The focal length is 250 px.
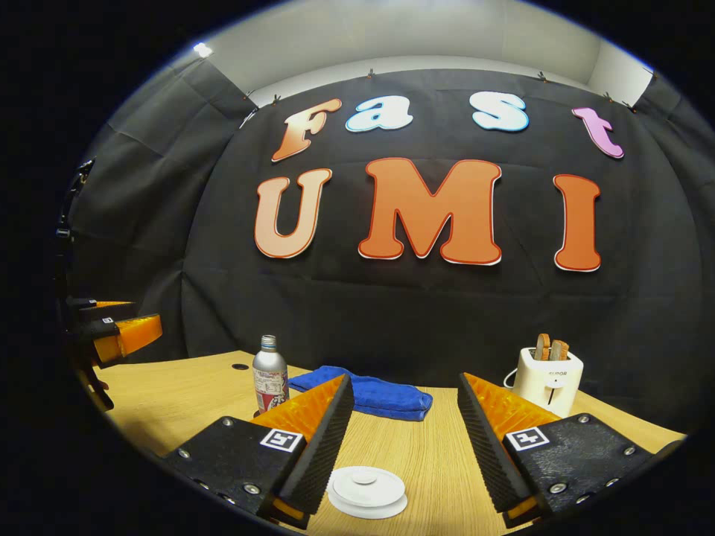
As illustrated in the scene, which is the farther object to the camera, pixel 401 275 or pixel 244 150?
pixel 244 150

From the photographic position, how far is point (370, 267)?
0.69 metres

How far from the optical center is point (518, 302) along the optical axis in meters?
0.53

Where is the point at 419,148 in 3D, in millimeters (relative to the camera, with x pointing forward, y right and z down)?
(643, 176, -428)

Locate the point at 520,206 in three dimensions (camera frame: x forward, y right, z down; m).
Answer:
(0.517, 0.431, -0.197)

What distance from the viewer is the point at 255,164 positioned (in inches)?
35.64

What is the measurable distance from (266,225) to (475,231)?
706 mm

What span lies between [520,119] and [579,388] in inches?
41.53

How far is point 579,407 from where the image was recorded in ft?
0.94

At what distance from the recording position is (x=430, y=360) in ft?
2.03

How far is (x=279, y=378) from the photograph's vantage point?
0.37m

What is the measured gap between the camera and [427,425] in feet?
1.33

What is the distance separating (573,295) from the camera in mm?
452

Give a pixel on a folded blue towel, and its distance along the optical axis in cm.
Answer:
(370, 395), 52.5 cm

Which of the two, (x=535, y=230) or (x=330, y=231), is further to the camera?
(x=330, y=231)

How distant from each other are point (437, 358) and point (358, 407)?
27.8 centimetres

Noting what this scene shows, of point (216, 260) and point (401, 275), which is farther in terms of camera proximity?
point (216, 260)

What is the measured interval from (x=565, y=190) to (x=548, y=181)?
2.41 inches

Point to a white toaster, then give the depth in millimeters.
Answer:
[550,380], 287 millimeters

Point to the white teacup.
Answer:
(368,491)

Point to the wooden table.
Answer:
(438, 453)
